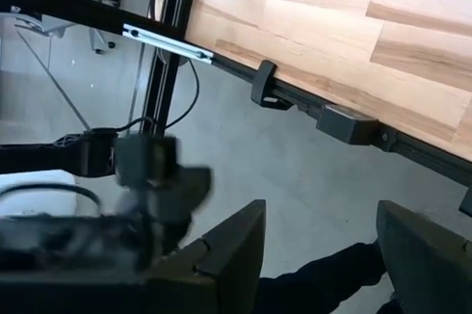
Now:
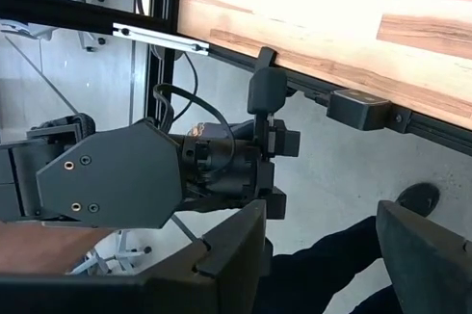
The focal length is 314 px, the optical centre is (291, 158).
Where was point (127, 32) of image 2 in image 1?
[136, 33]
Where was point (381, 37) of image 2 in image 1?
[375, 59]
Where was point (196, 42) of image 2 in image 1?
[202, 51]
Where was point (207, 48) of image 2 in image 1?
[211, 57]
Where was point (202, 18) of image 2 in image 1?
[210, 28]
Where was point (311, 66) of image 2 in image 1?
[307, 82]
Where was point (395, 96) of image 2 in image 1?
[383, 116]
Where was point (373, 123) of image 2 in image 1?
[359, 138]
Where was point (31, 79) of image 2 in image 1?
[36, 75]
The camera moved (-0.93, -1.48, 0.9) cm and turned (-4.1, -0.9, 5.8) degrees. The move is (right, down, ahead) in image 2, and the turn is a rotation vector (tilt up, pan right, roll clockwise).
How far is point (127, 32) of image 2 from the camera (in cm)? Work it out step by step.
Same point in image 1: (136, 33)
Lens distortion: small
Without the rotation = (136, 33) rotated by (4.1, 0.9, -5.8) degrees = (124, 24)
Disparity in y = 24 - 32 = -8 px, too small to triangulate
Depth ≈ 50.2 cm
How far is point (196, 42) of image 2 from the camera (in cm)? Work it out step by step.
Same point in image 1: (202, 51)
Lens distortion: small
Without the rotation = (202, 51) rotated by (4.1, 0.9, -5.8) degrees = (193, 35)
Disparity in y = 35 - 42 = -7 px, too small to triangulate
Depth ≈ 51.2 cm
